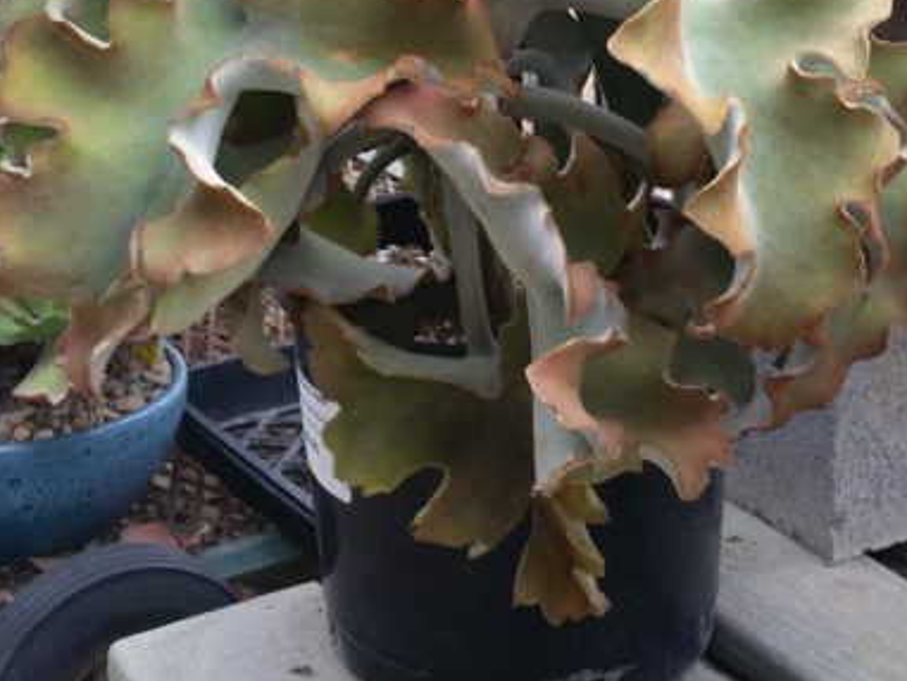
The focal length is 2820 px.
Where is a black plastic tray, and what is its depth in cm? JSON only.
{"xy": [253, 441], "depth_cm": 254.9}
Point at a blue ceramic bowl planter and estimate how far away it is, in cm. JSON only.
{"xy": [46, 477], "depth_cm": 232.6}
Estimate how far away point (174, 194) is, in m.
1.410
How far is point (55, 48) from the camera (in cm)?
140.4
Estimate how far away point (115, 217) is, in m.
1.404
